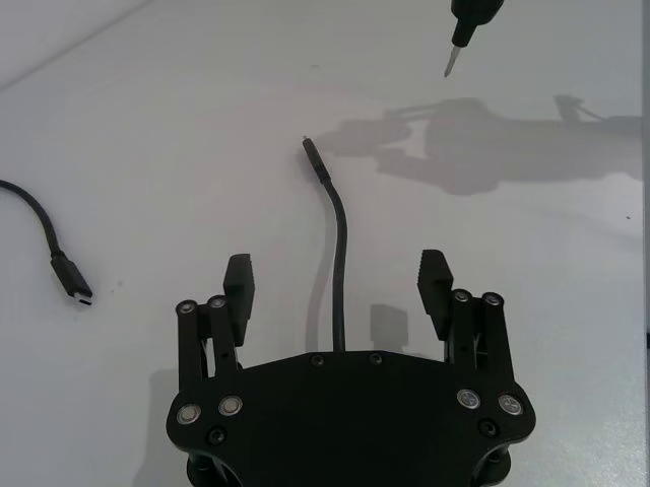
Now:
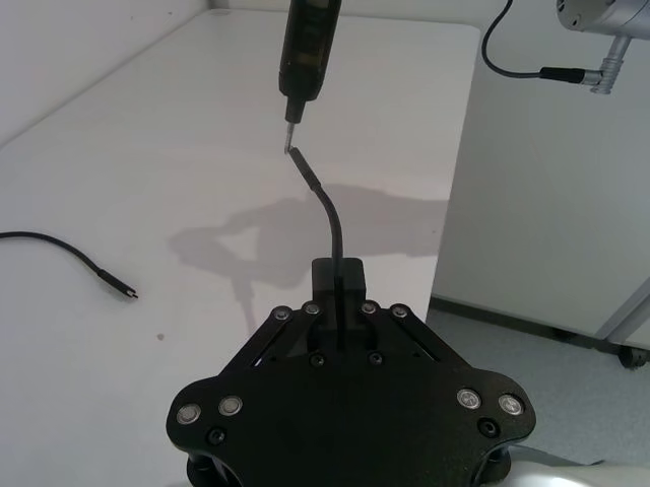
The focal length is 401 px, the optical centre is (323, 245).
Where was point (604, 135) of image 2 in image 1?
out of view
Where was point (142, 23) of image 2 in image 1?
out of view
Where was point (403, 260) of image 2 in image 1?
[584, 241]
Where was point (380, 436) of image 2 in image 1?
on the gripper
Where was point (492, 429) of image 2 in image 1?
on the gripper
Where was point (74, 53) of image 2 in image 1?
out of view
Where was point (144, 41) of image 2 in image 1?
out of view
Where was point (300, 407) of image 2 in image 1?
on the gripper
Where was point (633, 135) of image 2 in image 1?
out of view
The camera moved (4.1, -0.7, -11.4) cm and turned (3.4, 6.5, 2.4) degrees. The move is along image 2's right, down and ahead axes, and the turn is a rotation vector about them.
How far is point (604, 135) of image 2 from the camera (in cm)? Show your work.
In image 1: out of view, so can't triangulate
Estimated depth ≈ 70.5 cm
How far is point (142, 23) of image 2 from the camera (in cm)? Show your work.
In image 1: out of view, so can't triangulate
Estimated depth ≈ 67.4 cm
